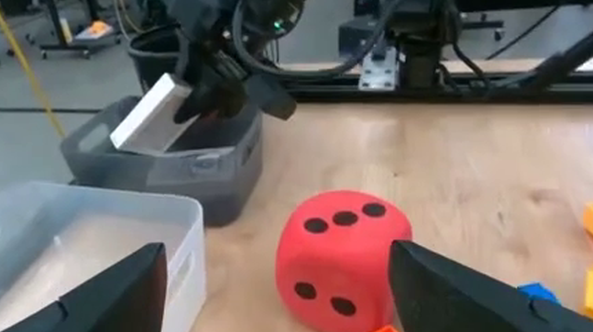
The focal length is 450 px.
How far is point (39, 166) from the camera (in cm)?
239.1
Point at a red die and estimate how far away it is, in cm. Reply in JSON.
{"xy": [345, 223], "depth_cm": 30.5}
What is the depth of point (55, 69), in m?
3.861
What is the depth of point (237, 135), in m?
0.503
